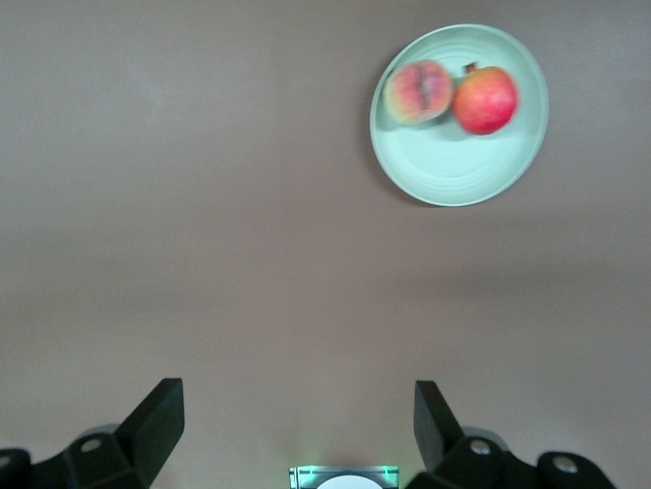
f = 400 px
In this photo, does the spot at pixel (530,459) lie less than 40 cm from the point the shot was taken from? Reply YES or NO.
NO.
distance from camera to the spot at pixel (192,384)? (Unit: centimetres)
It's roughly 65.1 cm from the lens.
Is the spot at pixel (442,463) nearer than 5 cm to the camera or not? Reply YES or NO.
NO.
